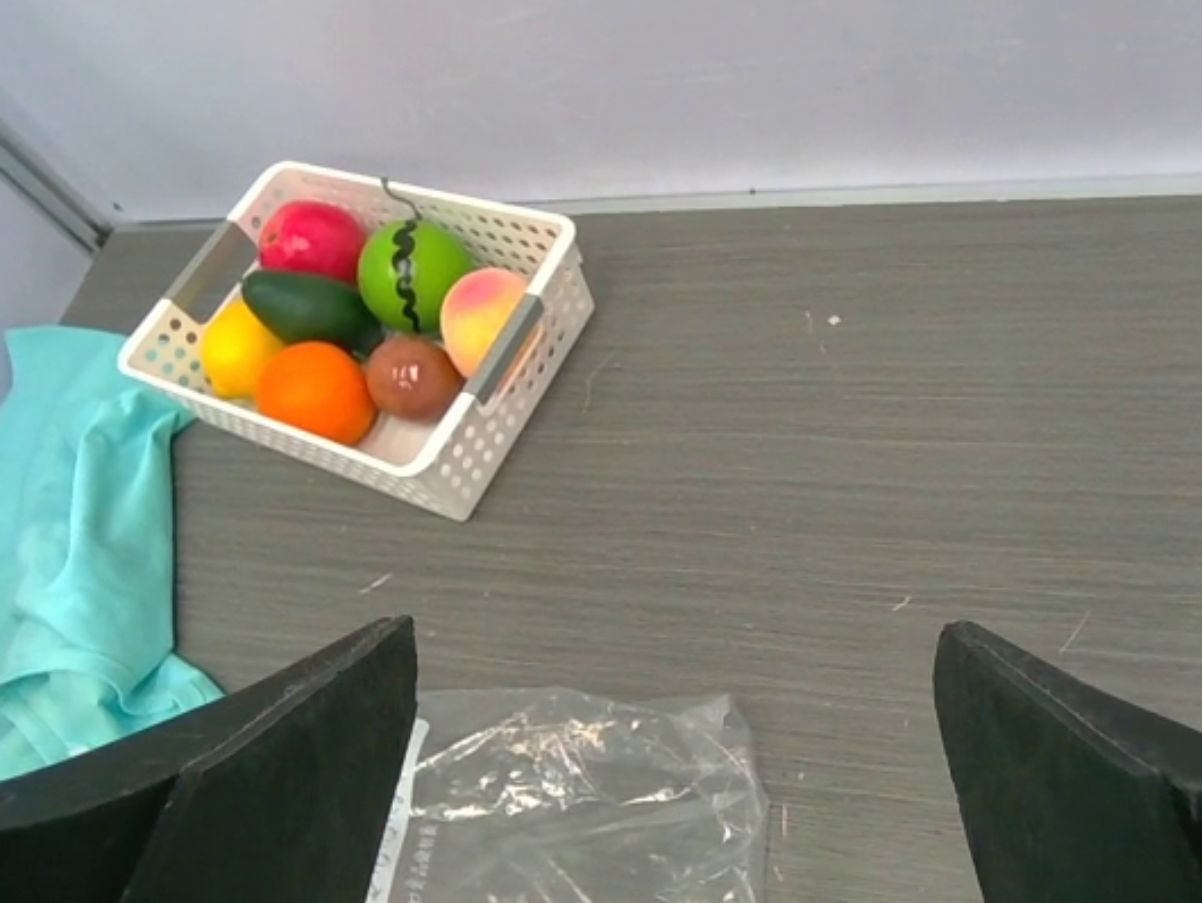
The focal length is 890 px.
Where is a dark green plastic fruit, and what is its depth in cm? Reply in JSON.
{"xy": [300, 305], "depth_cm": 62.9}
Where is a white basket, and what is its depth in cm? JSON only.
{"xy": [436, 466], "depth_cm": 53.8}
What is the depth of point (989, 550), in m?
0.51
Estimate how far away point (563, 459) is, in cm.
60.8
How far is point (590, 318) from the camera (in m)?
0.66
